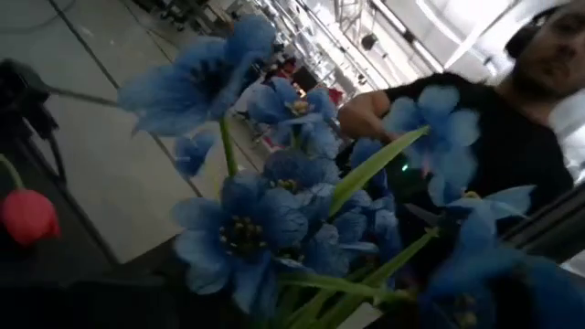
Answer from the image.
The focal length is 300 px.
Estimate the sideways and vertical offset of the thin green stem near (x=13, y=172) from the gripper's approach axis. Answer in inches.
11.1 inches to the left / 1.8 inches down.
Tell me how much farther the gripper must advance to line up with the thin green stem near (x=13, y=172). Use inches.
6.5 inches.
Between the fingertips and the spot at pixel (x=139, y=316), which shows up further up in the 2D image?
The fingertips.
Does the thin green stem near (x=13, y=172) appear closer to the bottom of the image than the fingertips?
No.
